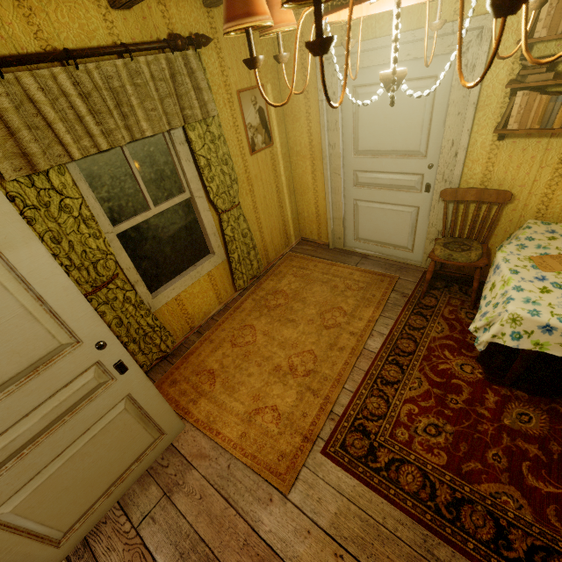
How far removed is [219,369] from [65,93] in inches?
96.1

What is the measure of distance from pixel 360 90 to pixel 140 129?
7.26ft

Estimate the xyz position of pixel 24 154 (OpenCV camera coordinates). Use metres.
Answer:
(-1.51, -0.75, 1.66)

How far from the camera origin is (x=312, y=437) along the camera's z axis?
86.1 inches

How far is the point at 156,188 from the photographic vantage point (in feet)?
8.61

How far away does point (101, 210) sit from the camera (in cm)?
228

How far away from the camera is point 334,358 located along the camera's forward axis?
8.91 ft

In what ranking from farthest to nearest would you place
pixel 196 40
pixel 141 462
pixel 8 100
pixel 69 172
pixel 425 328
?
1. pixel 425 328
2. pixel 196 40
3. pixel 141 462
4. pixel 69 172
5. pixel 8 100

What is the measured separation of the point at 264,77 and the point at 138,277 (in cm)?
257

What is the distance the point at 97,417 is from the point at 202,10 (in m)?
3.29

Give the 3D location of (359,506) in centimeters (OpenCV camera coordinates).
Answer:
(51, 147, 183)

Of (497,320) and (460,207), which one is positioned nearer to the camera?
(497,320)

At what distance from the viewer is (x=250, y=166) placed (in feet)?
11.0

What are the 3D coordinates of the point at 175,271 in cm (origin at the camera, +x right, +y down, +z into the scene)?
(-114, -10, 302)

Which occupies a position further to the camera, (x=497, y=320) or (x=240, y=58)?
(x=240, y=58)

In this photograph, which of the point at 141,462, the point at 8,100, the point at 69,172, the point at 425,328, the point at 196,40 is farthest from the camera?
the point at 425,328

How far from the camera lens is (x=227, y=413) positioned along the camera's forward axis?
2.46 metres

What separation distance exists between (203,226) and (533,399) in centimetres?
329

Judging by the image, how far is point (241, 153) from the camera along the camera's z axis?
10.4 ft

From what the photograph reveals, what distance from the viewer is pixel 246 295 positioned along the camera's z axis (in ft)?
12.1

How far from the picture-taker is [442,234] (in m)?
3.00

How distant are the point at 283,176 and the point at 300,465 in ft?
10.9

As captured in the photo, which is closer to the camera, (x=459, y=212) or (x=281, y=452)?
(x=281, y=452)
